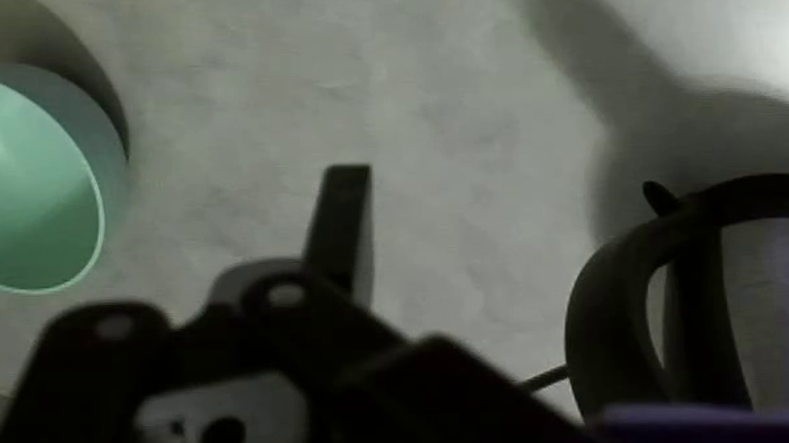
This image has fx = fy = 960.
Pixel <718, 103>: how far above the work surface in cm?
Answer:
0.0 centimetres
